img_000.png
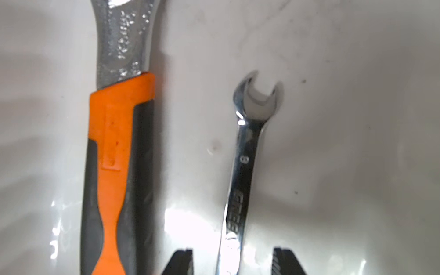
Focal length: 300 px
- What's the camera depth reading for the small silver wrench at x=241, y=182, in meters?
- Approximately 0.118 metres
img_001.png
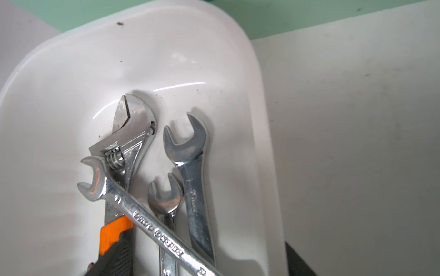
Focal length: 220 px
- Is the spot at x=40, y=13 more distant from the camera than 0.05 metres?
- Yes
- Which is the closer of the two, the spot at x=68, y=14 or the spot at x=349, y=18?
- The spot at x=68, y=14
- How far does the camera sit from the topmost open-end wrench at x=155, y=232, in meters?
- Approximately 0.131 metres
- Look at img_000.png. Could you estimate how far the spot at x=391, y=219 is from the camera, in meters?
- Approximately 0.113 metres
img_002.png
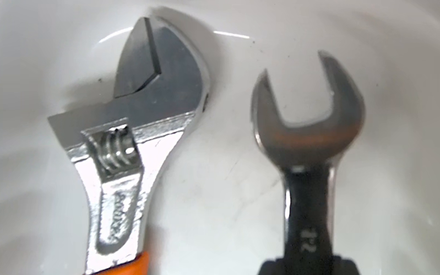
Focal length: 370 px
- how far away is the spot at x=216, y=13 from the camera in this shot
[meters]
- Approximately 0.140 metres
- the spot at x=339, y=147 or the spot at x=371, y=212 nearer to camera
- The spot at x=339, y=147
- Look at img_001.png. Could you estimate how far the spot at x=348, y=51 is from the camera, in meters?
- Approximately 0.139 metres
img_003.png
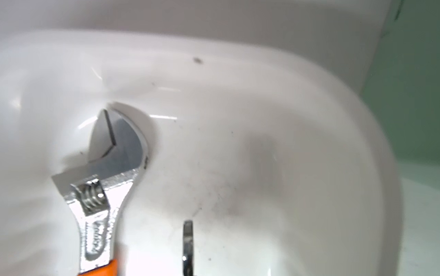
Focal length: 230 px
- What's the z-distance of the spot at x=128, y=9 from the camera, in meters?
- Approximately 0.131 metres
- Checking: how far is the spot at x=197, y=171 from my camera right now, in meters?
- Approximately 0.130 metres
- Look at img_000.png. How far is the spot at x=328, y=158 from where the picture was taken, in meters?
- Approximately 0.111 metres
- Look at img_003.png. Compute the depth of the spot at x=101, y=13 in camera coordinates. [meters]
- Approximately 0.130 metres
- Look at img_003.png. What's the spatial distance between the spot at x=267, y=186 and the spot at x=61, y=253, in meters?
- Approximately 0.129 metres
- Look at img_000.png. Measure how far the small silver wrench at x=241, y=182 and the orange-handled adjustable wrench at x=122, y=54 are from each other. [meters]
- Approximately 0.063 metres
